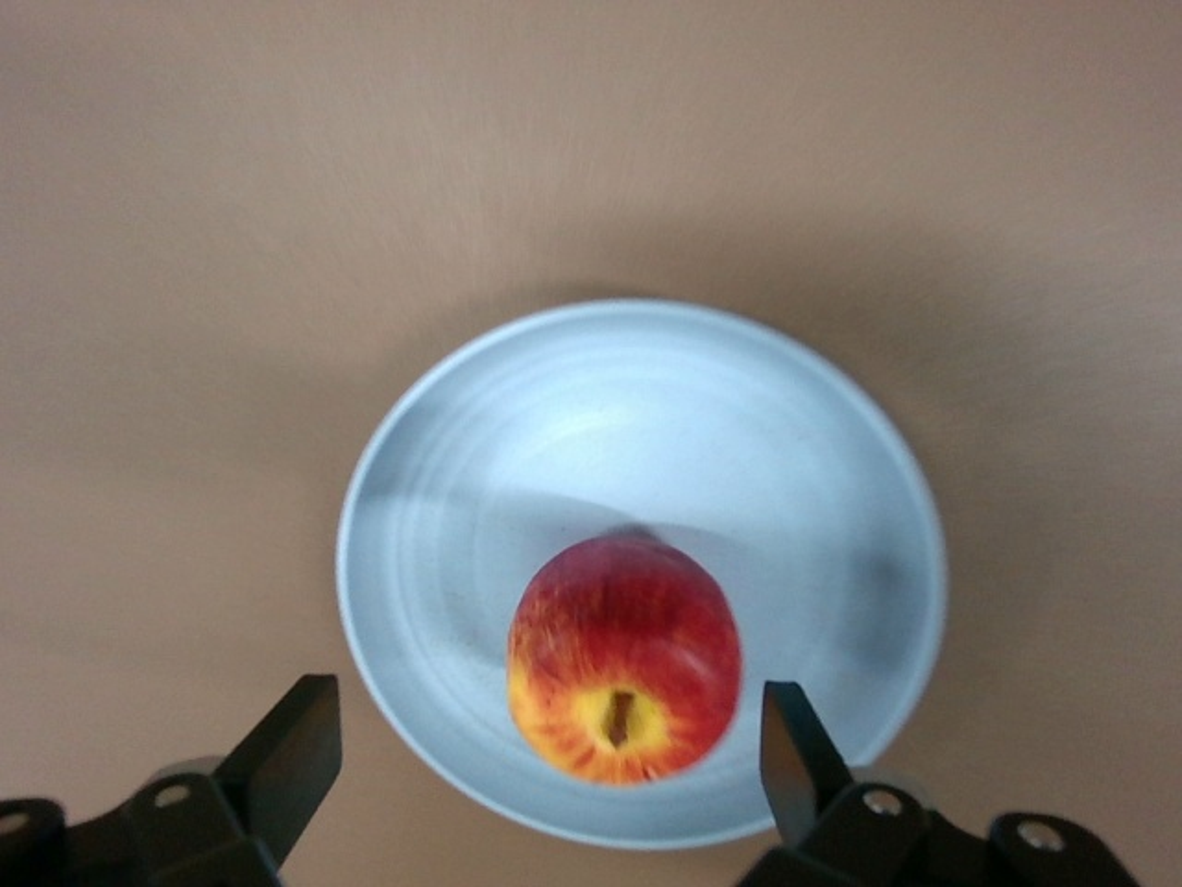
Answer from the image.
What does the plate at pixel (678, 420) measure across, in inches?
7.8in
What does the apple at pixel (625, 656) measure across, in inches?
2.7in
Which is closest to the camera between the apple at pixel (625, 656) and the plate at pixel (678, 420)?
the apple
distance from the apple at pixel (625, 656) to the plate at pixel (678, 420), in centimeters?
7.8cm
